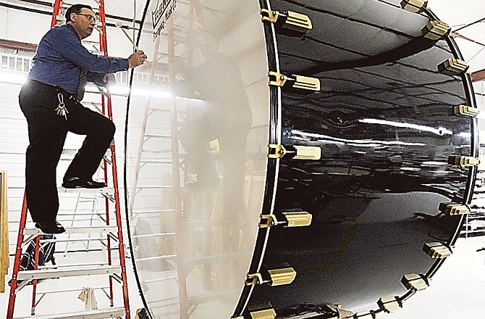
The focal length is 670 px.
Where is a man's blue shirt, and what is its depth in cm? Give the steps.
Position in the image: (69, 60)
Opposite edges: (34, 56), (127, 68)
Size in the image = sqrt((127 - 34)**2 + (68 - 56)**2) = 94 px
Physical size ~ 64.8 cm
Depth = focal length * physical size / size in the image = 670 * 64.8 / 94 = 461.9 cm
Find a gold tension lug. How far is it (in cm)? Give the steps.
Position in the image: (287, 20)
Opposite edges: (259, 12), (312, 27)
Size in the image = sqrt((312 - 259)**2 + (27 - 12)**2) = 55 px
Physical size ~ 26.7 cm
Depth = focal length * physical size / size in the image = 670 * 26.7 / 55 = 325.3 cm
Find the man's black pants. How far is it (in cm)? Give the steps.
Position in the image: (53, 144)
Opposite edges: (48, 221), (64, 90)
Size in the image = sqrt((64 - 48)**2 + (221 - 90)**2) = 132 px
Physical size ~ 92.1 cm
Depth = focal length * physical size / size in the image = 670 * 92.1 / 132 = 467.5 cm
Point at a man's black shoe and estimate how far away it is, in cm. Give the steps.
Position in the image: (81, 183)
Opposite edges: (63, 182), (106, 185)
Size in the image = sqrt((106 - 63)**2 + (185 - 182)**2) = 43 px
Physical size ~ 32.1 cm
Depth = focal length * physical size / size in the image = 670 * 32.1 / 43 = 500.2 cm
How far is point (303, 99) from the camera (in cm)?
322.4
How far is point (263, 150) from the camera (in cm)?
316.4
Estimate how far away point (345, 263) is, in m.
3.496
